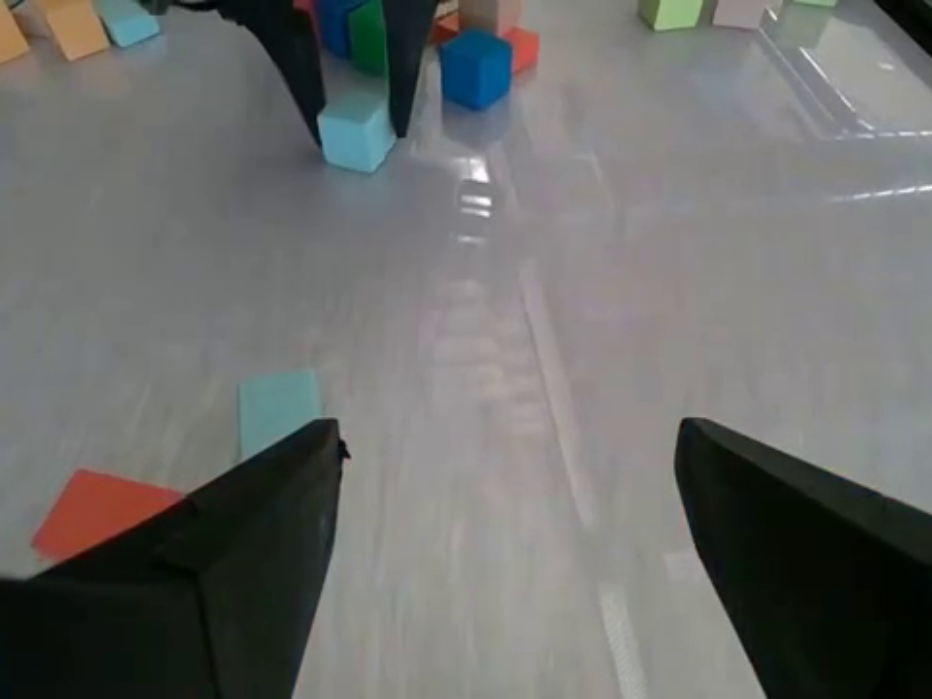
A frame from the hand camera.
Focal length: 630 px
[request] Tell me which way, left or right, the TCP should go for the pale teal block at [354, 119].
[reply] Hmm, left.
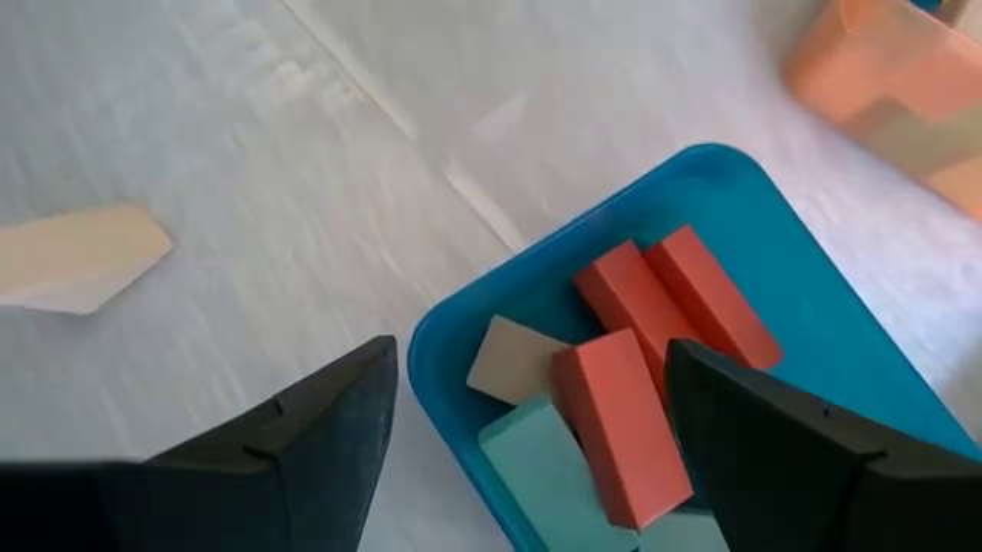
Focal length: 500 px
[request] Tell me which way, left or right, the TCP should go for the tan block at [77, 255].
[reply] Hmm, left.
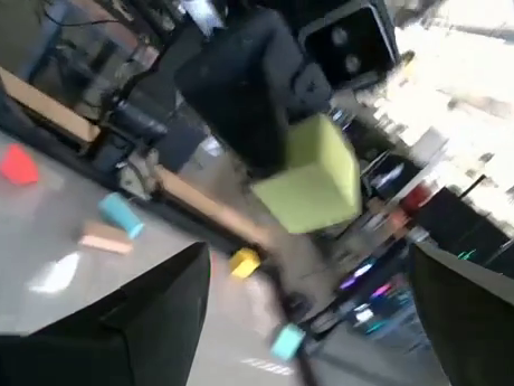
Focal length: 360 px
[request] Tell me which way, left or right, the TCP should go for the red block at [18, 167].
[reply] Hmm, left.
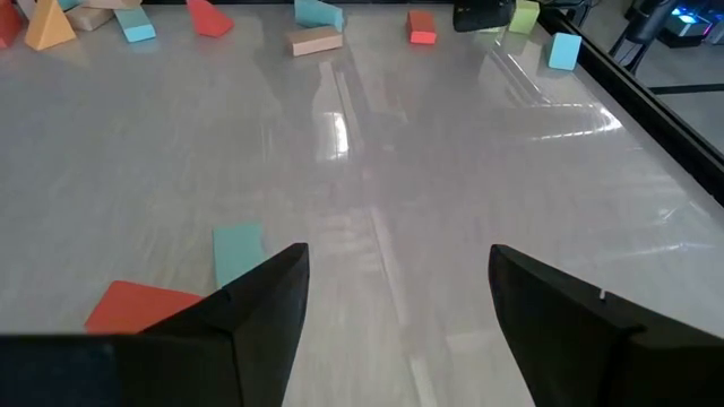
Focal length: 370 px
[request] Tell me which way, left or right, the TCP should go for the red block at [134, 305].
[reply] Hmm, left.
